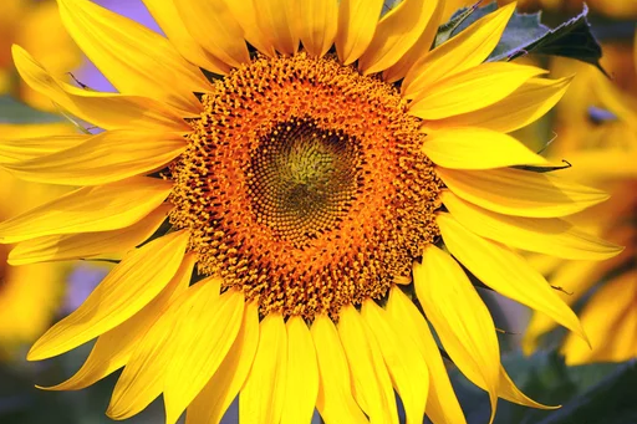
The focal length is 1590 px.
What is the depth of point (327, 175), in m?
0.572
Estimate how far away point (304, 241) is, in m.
0.572
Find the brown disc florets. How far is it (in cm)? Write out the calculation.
Location: (306, 185)
Opposite edges: (204, 106), (411, 267)
Apparent size = √((411 − 204)² + (267 − 106)²) = 262 px
True size ≈ 9.3 cm
Distance = focal length × true size / apparent size = 1590 × 9.3 / 262 = 56.4 cm
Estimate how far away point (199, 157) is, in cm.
56.3
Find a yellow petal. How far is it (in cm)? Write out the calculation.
Location: (102, 158)
Opposite edges: (3, 167), (185, 144)
Apparent size = √((185 − 3)² + (167 − 144)²) = 183 px
True size ≈ 6.2 cm
Distance = focal length × true size / apparent size = 1590 × 6.2 / 183 = 53.9 cm
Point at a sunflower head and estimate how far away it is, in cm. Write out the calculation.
Location: (295, 200)
Opposite edges: (61, 11), (534, 404)
Apparent size = √((534 − 61)² + (404 − 11)²) = 615 px
True size ≈ 21.0 cm
Distance = focal length × true size / apparent size = 1590 × 21.0 / 615 = 54.3 cm
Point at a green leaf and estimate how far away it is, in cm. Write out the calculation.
Location: (534, 36)
Opposite edges: (442, 25), (600, 46)
Apparent size = √((600 − 442)² + (46 − 25)²) = 159 px
True size ≈ 5.5 cm
Distance = focal length × true size / apparent size = 1590 × 5.5 / 159 = 55.0 cm
